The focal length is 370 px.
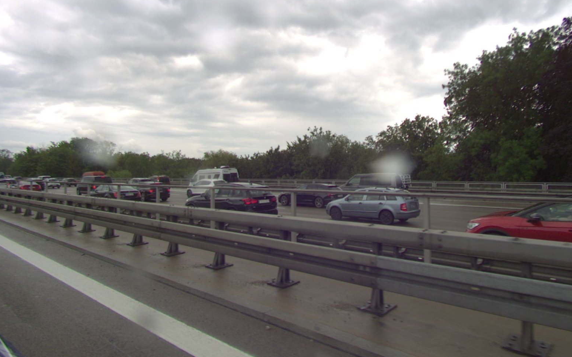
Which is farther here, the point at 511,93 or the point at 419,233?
the point at 511,93

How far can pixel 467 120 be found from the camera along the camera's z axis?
36.3 metres

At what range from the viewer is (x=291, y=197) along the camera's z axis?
254 inches

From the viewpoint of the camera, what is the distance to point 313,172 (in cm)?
5018

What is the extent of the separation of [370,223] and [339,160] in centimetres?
3450

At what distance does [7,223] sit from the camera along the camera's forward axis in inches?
436

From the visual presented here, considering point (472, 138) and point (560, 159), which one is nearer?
point (472, 138)

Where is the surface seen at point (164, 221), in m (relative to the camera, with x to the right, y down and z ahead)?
(-4.13, 1.40, 12.79)

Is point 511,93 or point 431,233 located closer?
point 431,233

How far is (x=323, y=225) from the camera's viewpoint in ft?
48.3

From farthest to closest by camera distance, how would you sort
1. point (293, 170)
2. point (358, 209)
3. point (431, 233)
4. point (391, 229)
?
point (293, 170) > point (358, 209) > point (391, 229) > point (431, 233)

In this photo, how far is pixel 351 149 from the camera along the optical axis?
4967cm

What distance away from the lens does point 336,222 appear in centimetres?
1547

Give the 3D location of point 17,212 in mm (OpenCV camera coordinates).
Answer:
(-9521, 1166, 13581)

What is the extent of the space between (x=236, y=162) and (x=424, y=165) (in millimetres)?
30074

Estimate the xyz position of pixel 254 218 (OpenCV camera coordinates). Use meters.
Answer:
(-1.18, 1.47, 13.95)

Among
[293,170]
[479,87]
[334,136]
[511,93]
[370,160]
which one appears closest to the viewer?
[479,87]

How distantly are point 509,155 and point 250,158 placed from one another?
144 feet

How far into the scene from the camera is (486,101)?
41511mm

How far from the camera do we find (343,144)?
52359mm

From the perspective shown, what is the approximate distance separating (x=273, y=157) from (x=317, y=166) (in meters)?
13.2

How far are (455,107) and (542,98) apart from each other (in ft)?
54.1

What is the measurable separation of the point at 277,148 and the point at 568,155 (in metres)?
39.0
